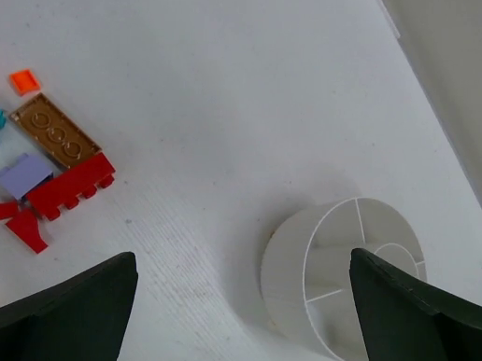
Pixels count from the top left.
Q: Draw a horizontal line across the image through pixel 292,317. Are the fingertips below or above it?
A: Above.
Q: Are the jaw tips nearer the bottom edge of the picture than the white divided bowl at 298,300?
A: No.
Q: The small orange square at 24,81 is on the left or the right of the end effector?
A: Left.
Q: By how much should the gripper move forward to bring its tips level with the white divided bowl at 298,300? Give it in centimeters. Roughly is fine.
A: 5 centimeters.
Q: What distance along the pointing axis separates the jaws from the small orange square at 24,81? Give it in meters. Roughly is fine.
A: 0.19 meters.
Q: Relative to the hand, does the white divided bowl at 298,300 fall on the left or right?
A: Right.
